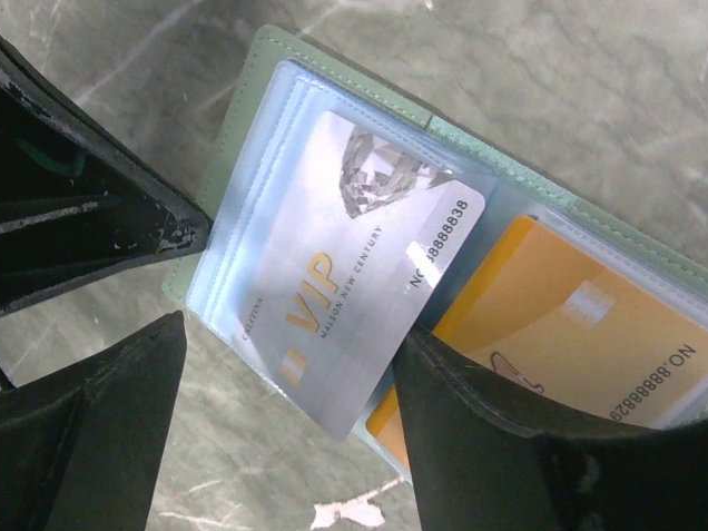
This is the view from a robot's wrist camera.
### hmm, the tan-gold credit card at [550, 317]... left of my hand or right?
Going by the photo, right.

